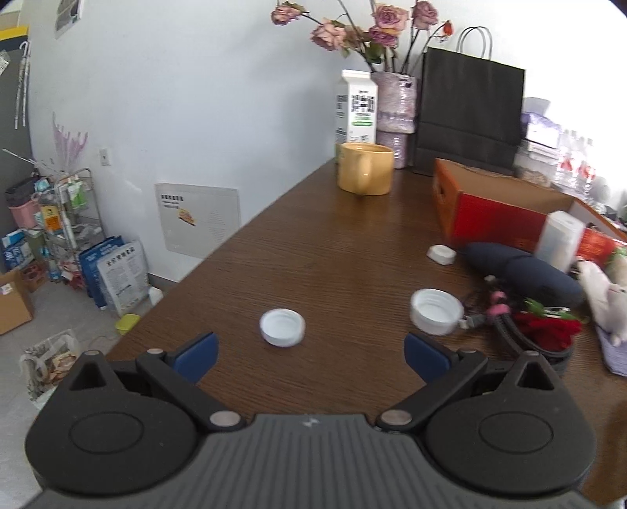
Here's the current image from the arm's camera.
Depth to the white panel seen at 198,219, please. A rough figure will do. Reply in plain English. The distance from the camera to the white panel seen at 198,219 is 1.08 metres.
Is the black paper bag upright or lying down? Standing upright
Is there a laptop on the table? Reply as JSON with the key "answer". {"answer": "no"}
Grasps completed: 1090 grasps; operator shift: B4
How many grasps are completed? 1090 grasps
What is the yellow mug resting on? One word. Table
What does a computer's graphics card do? It processes and renders the images shown on the screen.
Need depth of the surface at 231,26 from the camera. A rough figure will do. Reply in plain English. The surface at 231,26 has a depth from the camera of 0.68 metres.
